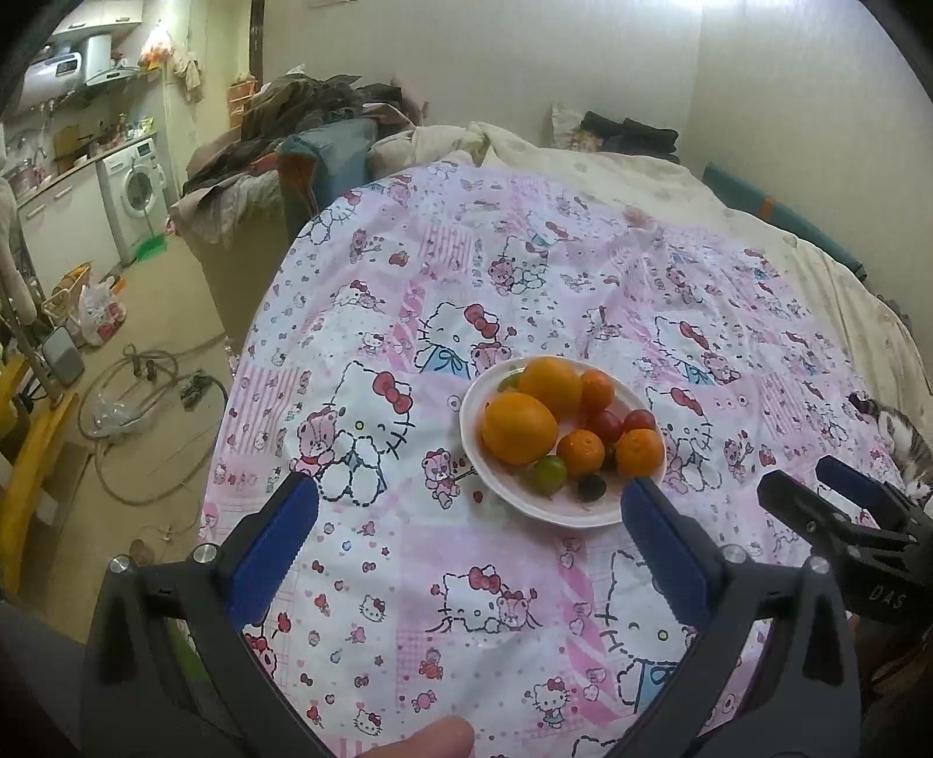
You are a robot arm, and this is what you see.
farthest of the green fruit seen at (546, 477) and the pink cartoon-cat sheet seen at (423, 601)	green fruit
the green fruit seen at (546, 477) width, estimated (cm)	3.4
